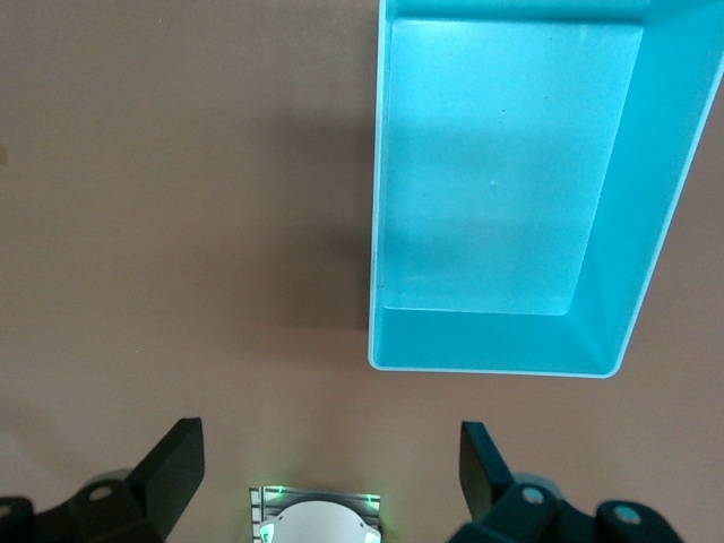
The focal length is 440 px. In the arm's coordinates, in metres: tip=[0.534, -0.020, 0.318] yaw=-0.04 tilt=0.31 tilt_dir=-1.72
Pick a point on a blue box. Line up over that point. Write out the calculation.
Blue box: at (541, 121)
Where the gripper would land: (361, 204)
Error right in the image ≈ 0.174 m
Error up in the image ≈ 0.082 m
Image right, in the arm's axes = (cos(yaw), sin(yaw)) = (cos(-0.04), sin(-0.04)) = (0.999, -0.040)
Image up, in the arm's axes = (-sin(yaw), cos(yaw)) = (0.040, 0.999)
Move = error right · image right + error up · image up = 0.174 · (0.999, -0.040) + 0.082 · (0.040, 0.999) = (0.177, 0.075) m
Target = tip + move = (0.534, -0.020) + (0.177, 0.075) = (0.711, 0.055) m
Distance to move = √(0.177² + 0.075²) = 0.192 m
Lined up before moving (within 0.02 m)? 0.192 ≥ 0.02, so no
